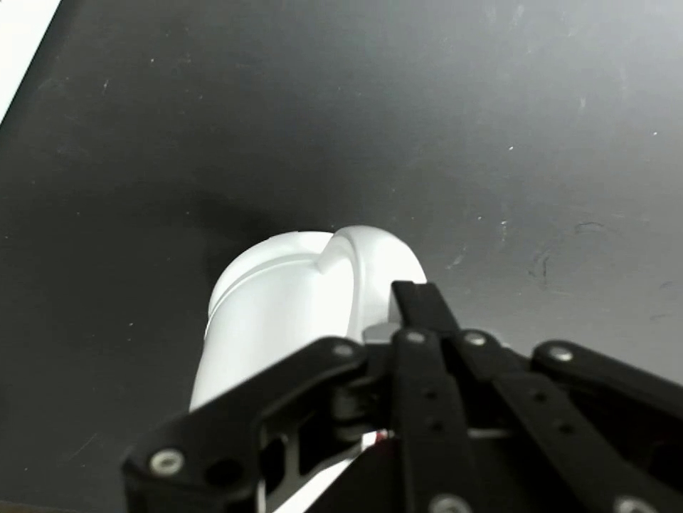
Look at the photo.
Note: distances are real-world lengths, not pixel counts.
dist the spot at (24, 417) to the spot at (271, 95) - 12 inches
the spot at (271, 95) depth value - 11 inches
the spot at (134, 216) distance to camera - 12 inches
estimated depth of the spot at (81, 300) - 13 inches
